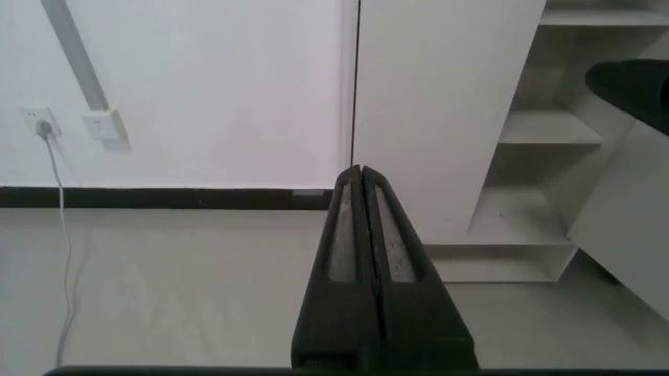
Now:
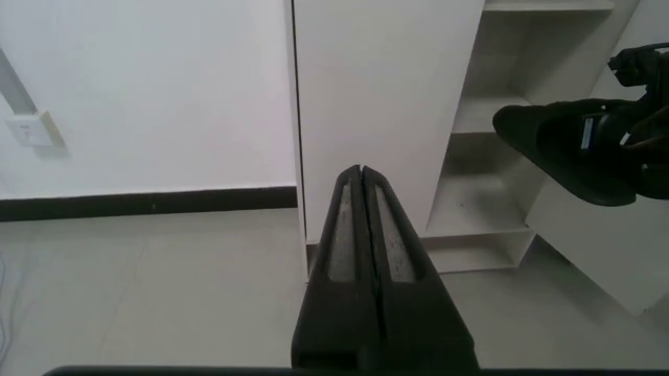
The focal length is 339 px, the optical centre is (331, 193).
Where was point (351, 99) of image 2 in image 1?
[404, 106]
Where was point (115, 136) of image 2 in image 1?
[173, 133]
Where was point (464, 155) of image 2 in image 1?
[508, 166]
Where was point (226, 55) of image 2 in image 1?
[281, 62]
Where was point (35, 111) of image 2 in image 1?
[107, 108]
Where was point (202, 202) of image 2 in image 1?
[246, 199]
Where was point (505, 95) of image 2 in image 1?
[552, 109]
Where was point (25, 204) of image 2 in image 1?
[89, 192]
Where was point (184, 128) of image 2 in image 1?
[236, 129]
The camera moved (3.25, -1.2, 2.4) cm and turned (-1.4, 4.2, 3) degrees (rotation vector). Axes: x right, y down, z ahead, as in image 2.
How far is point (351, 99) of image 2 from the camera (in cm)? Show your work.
Same point in image 1: (404, 106)
Lens distortion: small
With the camera's turn undone = (404, 106) rotated by (1.4, -4.2, -3) degrees = (374, 95)
Parallax in x = 374 - 351 = 23 px
Pixels from centre = 374 - 331 = 43 px
Depth = (focal length × move right - pixels from centre × move ahead) / parallax = (339 × 3.25 - 43 × 2.4) / 23 = (1101.75 - 103.2) / 23 = 998.55 / 23 = 43.4 cm
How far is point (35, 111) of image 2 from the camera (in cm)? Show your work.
Same point in image 1: (107, 108)
Lens distortion: small
With the camera's turn undone = (107, 108) rotated by (1.4, -4.2, -3) degrees = (63, 108)
Parallax in x = 63 - 35 = 28 px
Pixels from centre = 63 - 331 = -268 px
Depth = (focal length × move right - pixels from centre × move ahead) / parallax = (339 × 3.25 - (-268) × 2.4) / 28 = (1101.75 - (-643.2)) / 28 = 1744.95 / 28 = 62.3 cm
